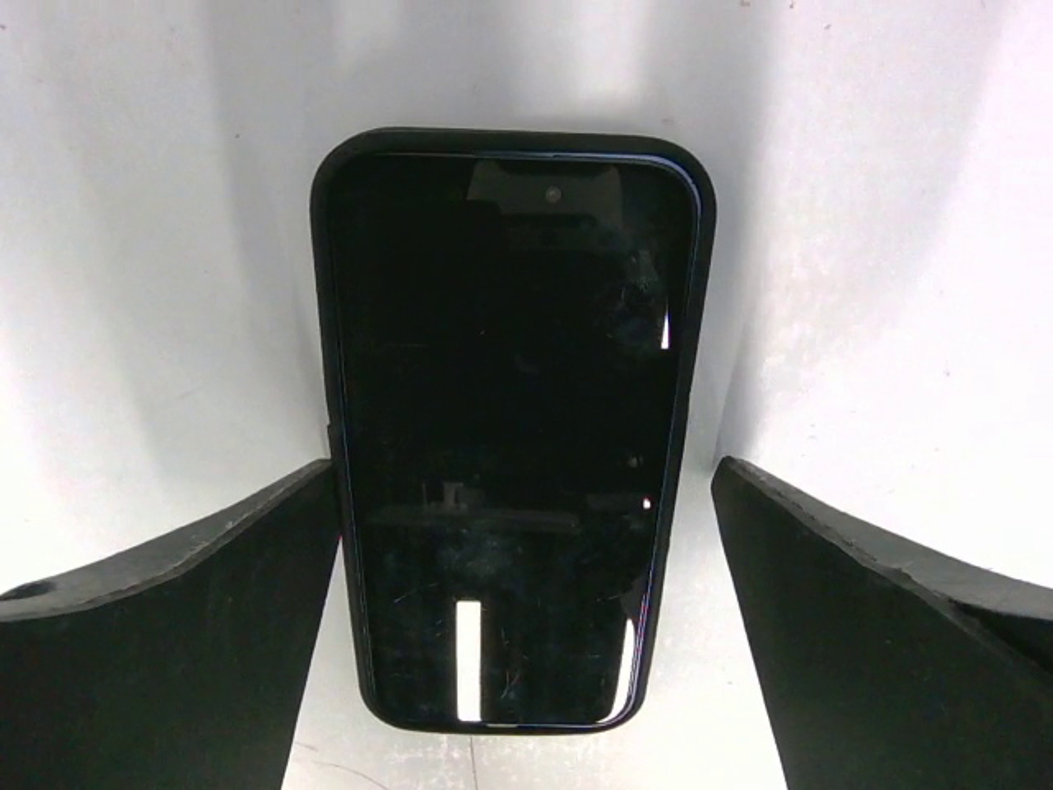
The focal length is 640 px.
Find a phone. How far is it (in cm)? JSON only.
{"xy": [510, 412], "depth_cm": 13.8}
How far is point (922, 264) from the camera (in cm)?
13.9
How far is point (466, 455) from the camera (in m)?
0.14
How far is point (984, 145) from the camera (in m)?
0.13
